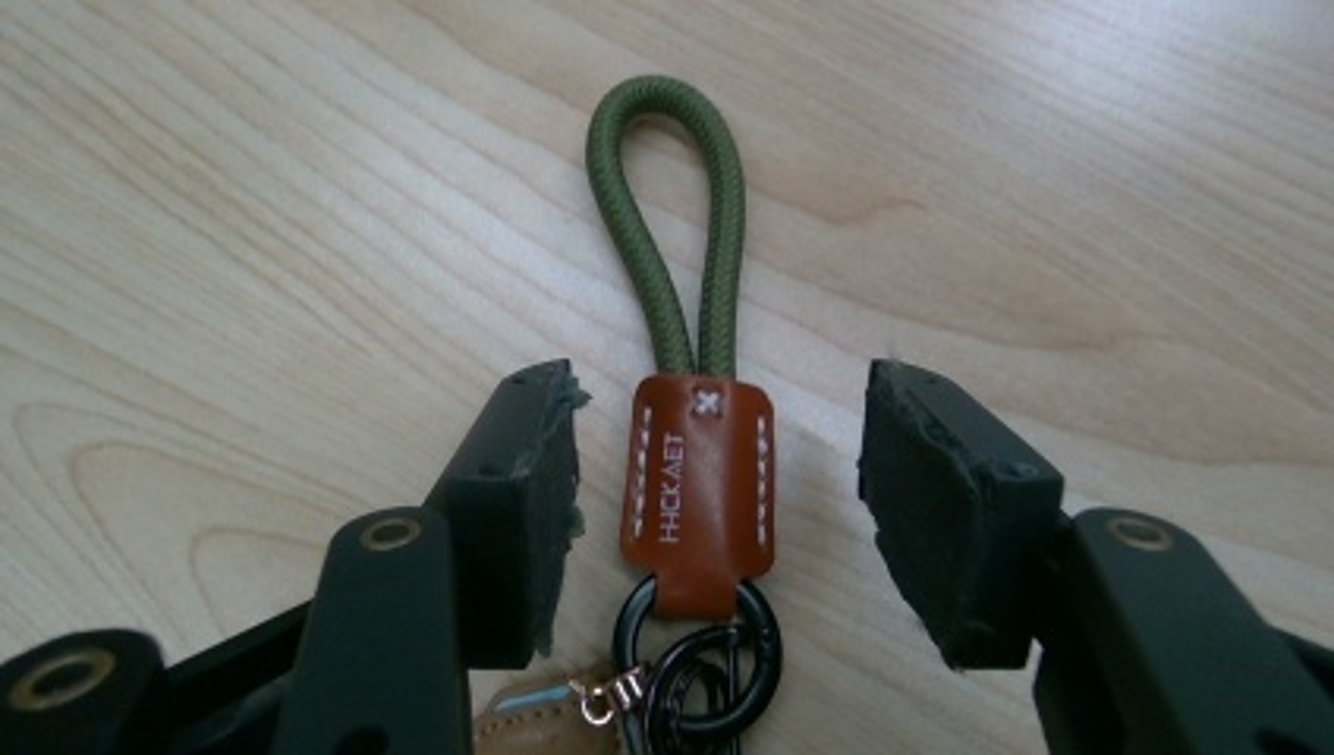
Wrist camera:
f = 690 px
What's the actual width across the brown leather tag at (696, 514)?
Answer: 0.025 m.
